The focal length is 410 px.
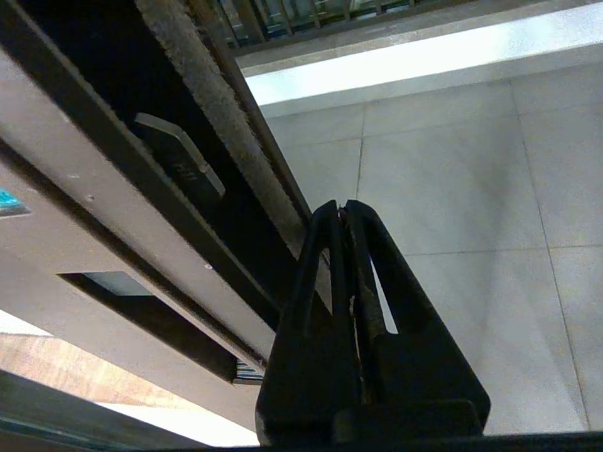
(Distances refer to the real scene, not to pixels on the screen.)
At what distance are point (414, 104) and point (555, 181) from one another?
22.27 inches

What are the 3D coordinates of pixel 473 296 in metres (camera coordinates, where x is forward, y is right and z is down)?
(1.061, 0.458, 0.189)

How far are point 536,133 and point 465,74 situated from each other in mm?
383

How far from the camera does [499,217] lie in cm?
114.6

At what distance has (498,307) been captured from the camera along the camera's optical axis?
1025mm

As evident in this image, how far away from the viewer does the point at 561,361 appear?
915mm

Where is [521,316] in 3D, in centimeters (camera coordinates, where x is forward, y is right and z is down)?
(99.3, 54.9, 22.7)

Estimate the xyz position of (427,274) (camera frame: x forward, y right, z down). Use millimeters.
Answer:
(1136, 356, 139)

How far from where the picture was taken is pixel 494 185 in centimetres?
120.3

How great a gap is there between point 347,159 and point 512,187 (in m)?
0.56

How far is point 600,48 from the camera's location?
1336mm

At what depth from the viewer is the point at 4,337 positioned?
165.5 cm

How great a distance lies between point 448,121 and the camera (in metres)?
1.39

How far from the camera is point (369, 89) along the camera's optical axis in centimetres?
161.9

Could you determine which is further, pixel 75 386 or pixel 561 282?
pixel 75 386

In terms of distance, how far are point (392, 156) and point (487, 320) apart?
0.64 metres

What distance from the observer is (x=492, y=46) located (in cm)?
137.0

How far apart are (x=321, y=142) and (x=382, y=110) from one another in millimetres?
257

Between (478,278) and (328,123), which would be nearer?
(478,278)

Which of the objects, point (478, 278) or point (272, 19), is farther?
point (272, 19)

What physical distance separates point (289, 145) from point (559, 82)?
965 millimetres
